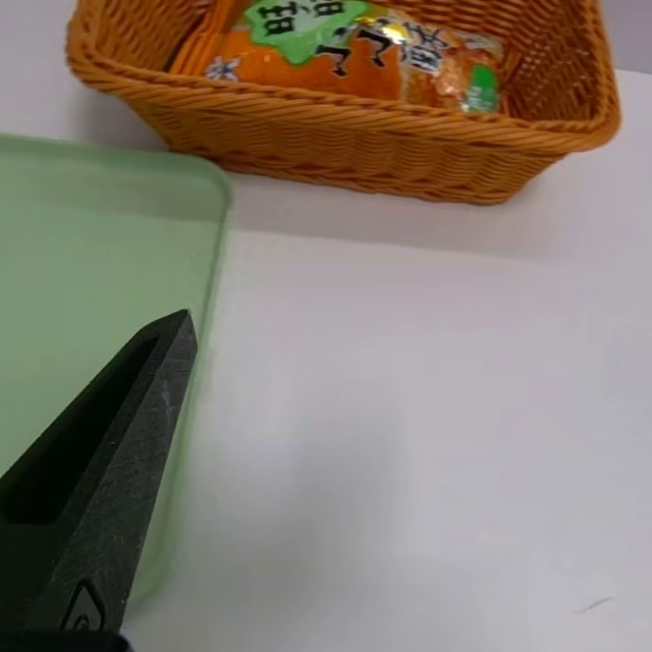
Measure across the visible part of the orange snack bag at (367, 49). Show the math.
True size ≈ 16.4 cm
Endpoints: (228, 32), (497, 66)
Size in pixels = √((497 − 228)² + (66 − 32)²) = 271 px
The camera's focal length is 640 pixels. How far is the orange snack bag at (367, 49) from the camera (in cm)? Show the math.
Distance = focal length × true size ÷ size in pixels = 640 × 16.4 ÷ 271 = 38.7 cm
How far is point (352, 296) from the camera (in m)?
0.371
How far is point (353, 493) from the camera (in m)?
0.312
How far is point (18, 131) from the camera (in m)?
0.401
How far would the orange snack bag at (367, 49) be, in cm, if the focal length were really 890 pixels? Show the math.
Distance = focal length × true size ÷ size in pixels = 890 × 16.4 ÷ 271 = 53.9 cm
